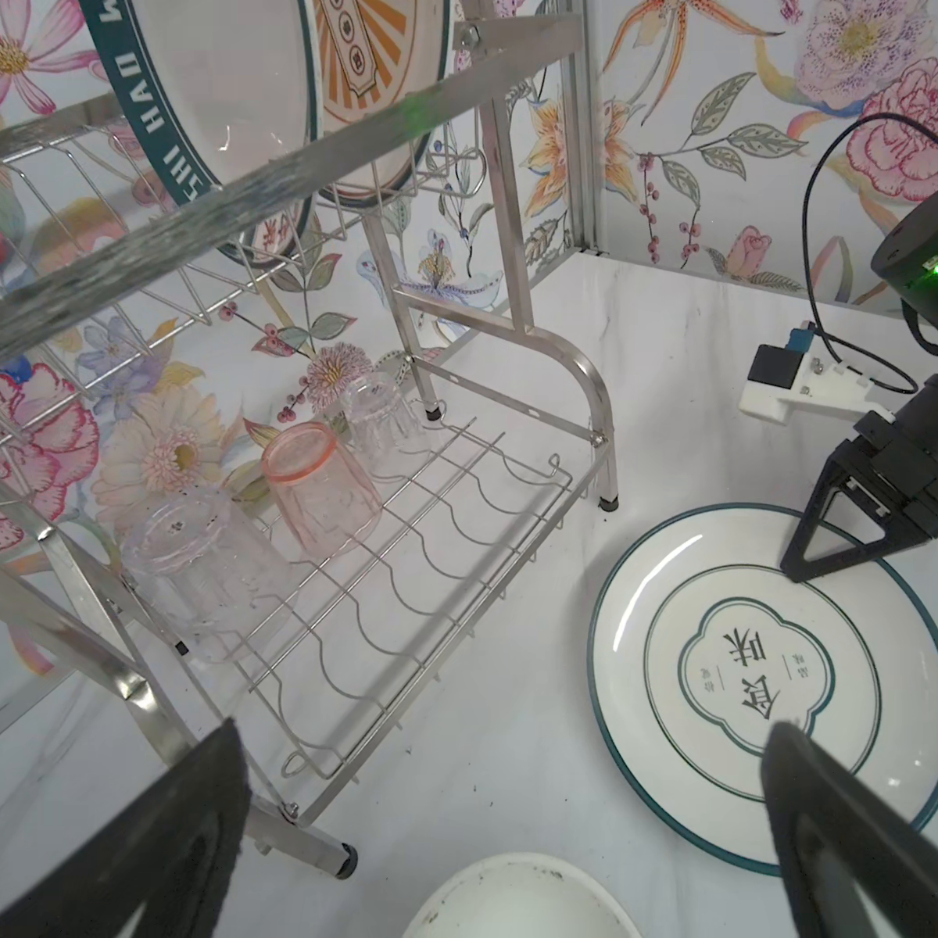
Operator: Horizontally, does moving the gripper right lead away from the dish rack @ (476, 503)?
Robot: yes
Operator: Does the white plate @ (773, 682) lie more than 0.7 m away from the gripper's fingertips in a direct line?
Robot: no
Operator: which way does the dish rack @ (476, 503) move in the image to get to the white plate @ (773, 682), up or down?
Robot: down
